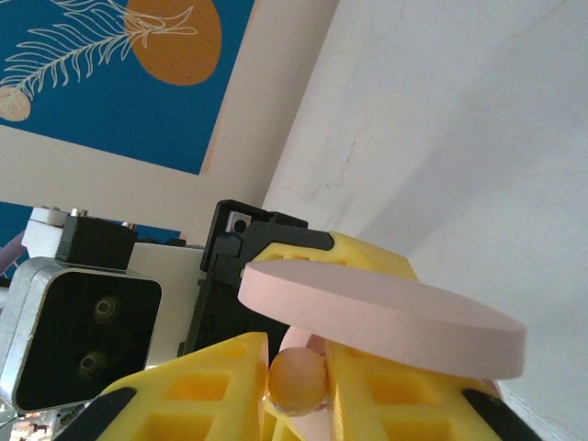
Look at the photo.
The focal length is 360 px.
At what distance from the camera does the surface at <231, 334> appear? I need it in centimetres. 15.1 centimetres
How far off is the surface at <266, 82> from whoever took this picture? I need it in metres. 0.697 metres
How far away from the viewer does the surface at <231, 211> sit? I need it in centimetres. 16.7 centimetres
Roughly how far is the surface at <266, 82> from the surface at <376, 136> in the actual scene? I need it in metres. 0.295 metres
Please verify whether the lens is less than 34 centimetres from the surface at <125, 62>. no
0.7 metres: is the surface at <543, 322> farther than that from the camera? no
